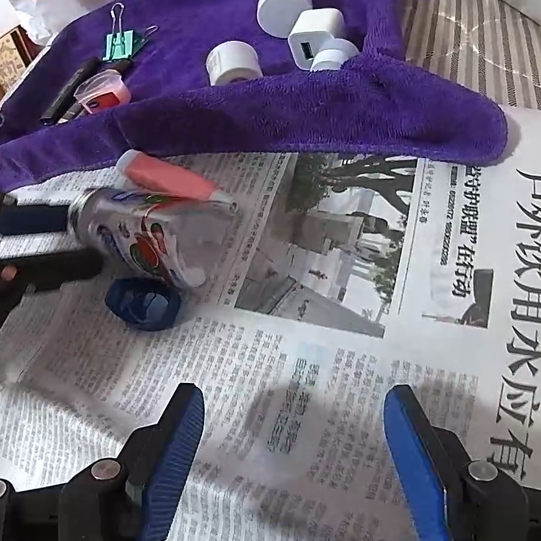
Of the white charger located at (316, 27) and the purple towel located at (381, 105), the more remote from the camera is the white charger.
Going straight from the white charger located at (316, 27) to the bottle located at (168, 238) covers 13.7 centimeters.
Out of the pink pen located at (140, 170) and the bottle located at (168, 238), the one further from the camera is the pink pen.
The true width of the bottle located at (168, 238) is 3.3 centimeters.
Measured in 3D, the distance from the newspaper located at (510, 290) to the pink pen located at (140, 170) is 18.2 centimeters.
